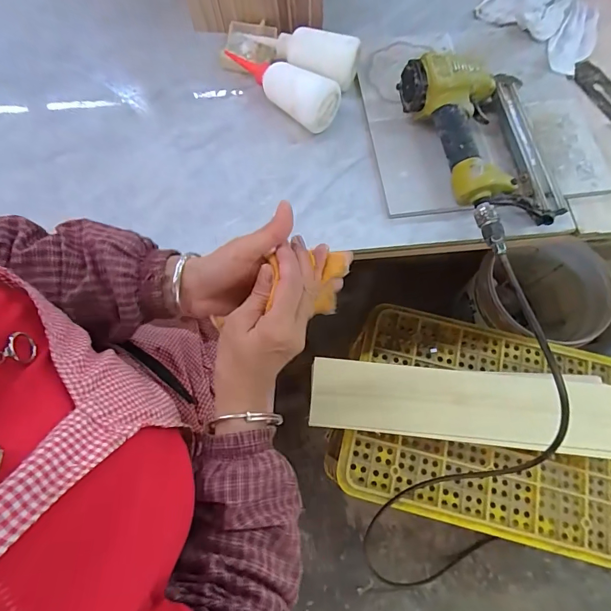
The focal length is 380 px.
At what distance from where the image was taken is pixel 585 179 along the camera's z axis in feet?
1.641

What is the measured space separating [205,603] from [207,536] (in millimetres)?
41

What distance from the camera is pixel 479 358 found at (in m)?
0.839

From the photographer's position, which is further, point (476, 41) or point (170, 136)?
point (476, 41)

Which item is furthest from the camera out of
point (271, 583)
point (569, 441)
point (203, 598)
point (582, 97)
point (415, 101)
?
point (569, 441)

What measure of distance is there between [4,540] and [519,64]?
0.736m

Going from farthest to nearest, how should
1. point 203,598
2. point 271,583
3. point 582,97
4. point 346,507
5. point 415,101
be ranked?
point 346,507 → point 582,97 → point 415,101 → point 271,583 → point 203,598

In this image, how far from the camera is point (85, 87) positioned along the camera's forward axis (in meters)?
0.548

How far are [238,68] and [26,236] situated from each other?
39.1 centimetres

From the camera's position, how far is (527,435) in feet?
2.283

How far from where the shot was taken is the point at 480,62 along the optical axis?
0.483m

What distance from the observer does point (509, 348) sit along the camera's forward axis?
0.841 meters

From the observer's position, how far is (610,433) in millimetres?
717

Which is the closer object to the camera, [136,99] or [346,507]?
[136,99]

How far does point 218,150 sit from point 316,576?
3.298ft

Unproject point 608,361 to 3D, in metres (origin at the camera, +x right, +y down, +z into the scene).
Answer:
(0.657, 0.121, 0.828)

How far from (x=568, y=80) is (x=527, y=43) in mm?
92

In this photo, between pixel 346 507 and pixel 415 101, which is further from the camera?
pixel 346 507

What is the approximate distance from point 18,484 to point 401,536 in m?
1.054

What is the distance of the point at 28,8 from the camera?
1.964ft

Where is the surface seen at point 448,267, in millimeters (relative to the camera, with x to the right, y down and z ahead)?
(381, -102, 1020)

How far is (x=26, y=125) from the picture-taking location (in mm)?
532

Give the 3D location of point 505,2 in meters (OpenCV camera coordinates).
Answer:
(0.322, -0.489, 0.615)
